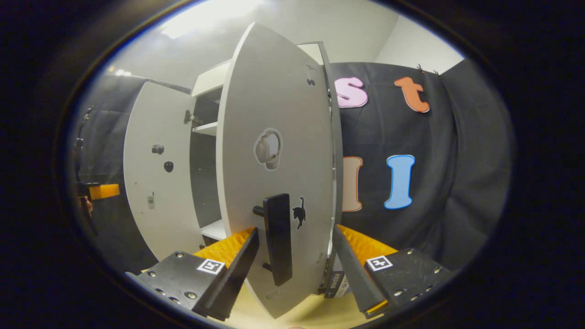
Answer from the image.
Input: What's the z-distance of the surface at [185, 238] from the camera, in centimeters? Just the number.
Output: 36.8
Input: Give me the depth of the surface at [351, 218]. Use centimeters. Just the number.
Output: 62.3
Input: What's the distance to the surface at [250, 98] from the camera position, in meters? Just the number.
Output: 0.143
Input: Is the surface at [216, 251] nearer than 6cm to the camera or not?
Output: no
